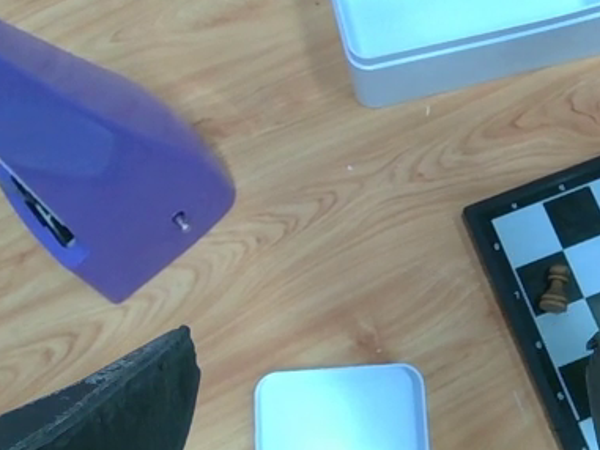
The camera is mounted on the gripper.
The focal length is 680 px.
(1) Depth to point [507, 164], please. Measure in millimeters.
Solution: 429mm.
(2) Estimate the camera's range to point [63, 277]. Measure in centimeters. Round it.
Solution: 46cm.
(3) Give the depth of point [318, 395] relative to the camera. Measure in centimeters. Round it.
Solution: 41cm.
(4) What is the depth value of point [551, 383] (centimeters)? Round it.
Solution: 37cm.
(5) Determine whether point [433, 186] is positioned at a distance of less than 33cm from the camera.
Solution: No.
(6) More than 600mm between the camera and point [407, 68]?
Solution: No.
